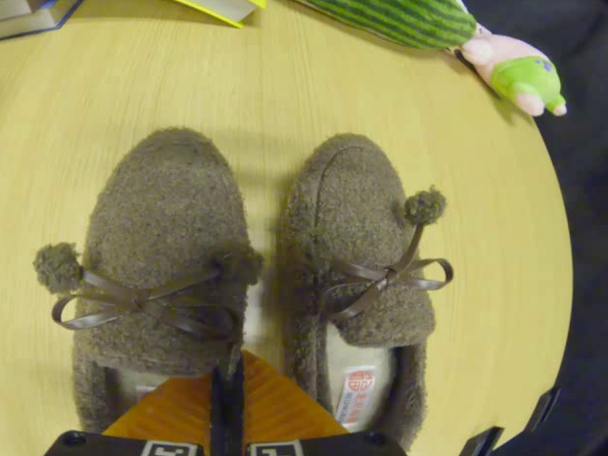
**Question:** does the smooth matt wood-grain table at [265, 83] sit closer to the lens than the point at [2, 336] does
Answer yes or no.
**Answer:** No

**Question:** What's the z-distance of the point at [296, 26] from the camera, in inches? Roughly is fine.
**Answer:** 11in

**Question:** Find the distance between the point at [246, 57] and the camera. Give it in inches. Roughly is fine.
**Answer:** 9in

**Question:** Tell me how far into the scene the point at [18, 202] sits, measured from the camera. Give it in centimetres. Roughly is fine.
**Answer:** 14cm

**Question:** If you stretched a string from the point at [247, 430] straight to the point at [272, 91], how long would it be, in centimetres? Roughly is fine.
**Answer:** 25cm

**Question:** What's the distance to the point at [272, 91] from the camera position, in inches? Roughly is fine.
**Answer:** 9in

